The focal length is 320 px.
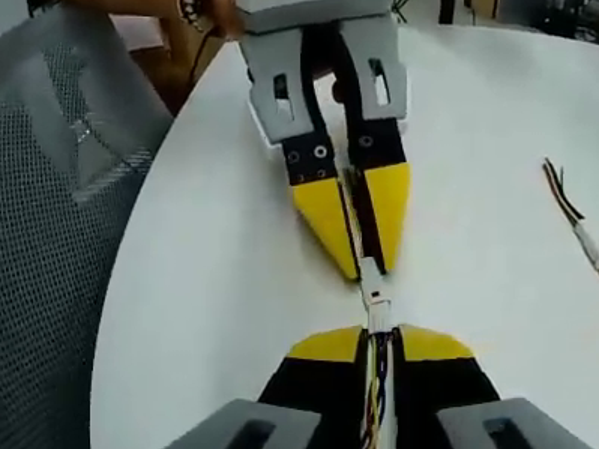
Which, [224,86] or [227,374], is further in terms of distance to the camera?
[224,86]

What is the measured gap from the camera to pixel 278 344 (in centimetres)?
13.8

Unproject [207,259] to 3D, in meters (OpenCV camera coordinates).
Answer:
(-0.053, 0.020, 0.177)

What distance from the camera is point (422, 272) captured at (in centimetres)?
14.9

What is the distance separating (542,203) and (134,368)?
0.849ft

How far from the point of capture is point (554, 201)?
6.25 inches

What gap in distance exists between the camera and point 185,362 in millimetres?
137

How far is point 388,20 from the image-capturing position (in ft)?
0.450

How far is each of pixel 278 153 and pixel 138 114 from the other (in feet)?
0.517

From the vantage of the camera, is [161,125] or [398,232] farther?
[161,125]

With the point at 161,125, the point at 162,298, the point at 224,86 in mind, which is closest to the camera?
the point at 162,298

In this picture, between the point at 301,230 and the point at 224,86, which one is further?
the point at 224,86

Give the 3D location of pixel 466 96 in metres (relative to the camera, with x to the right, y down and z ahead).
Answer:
(0.161, -0.126, 0.263)

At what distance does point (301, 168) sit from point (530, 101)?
280 mm

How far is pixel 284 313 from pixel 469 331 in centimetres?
8.6

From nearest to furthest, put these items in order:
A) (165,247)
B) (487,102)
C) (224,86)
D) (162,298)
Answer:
1. (162,298)
2. (165,247)
3. (487,102)
4. (224,86)

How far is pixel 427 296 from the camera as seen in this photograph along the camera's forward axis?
0.458 feet

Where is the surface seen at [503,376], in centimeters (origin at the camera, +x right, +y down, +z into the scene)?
(8.2, 6.9, 10.4)

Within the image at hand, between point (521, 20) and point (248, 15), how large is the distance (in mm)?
4967

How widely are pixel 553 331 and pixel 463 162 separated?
13.3 cm

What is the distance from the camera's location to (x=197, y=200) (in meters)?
0.213

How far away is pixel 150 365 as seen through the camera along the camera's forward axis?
13.7cm

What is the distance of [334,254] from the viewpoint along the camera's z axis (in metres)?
0.142
